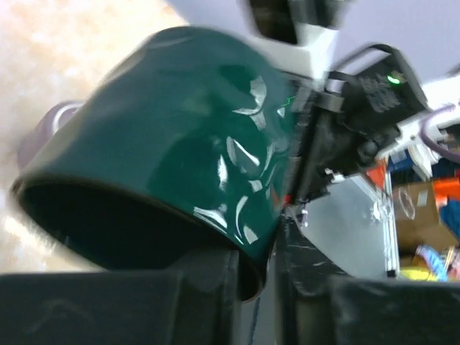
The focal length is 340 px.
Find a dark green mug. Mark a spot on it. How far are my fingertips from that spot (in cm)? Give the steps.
Where the fingertips would meet: pixel (256, 213), depth: about 14.9 cm
Dark green mug: pixel (150, 182), depth: about 8.8 cm
Forward = object depth - fingertip depth = 8.8 - 14.9 = -6.1 cm
Right of the fingertips: about -2.8 cm
Down from the fingertips: about -1.6 cm
Total distance = sqrt(forward^2 + right^2 + down^2) = sqrt((-6.1)^2 + (-2.8)^2 + (-1.6)^2) = 6.9 cm
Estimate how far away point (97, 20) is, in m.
0.542
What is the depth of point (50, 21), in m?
0.481
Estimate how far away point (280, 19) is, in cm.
21.0
